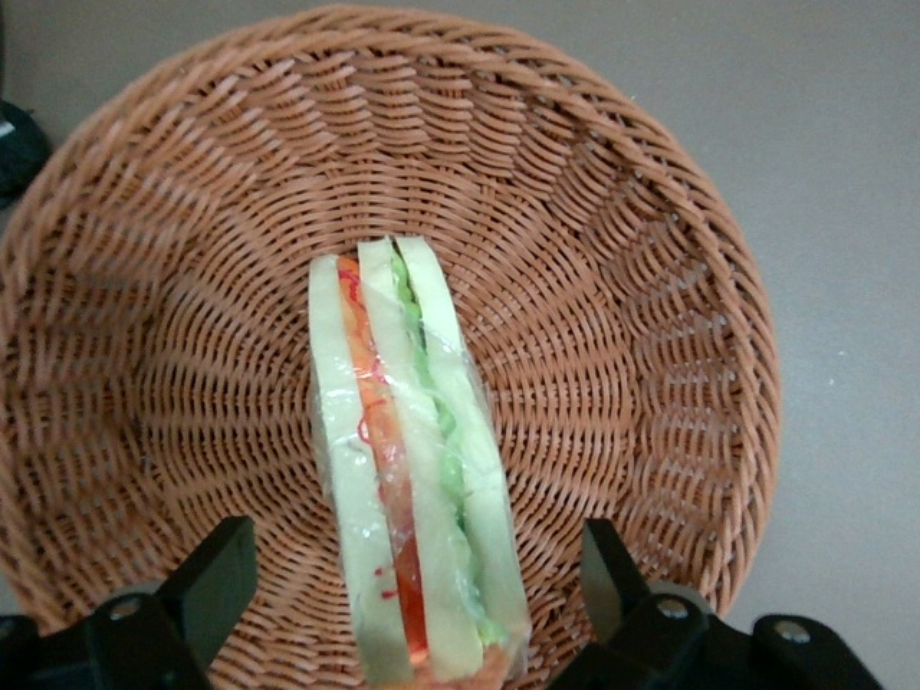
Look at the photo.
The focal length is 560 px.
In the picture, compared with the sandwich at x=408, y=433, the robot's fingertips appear lower.
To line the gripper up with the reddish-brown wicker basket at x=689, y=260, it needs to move 94 mm to the right.
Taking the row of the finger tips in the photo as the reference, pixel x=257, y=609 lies below it.
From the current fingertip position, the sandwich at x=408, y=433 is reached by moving 4 mm to the left, 28 mm up and 6 mm forward.
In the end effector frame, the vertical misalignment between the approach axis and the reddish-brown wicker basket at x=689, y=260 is 78 mm up.
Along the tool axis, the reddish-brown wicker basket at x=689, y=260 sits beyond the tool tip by 51 mm.
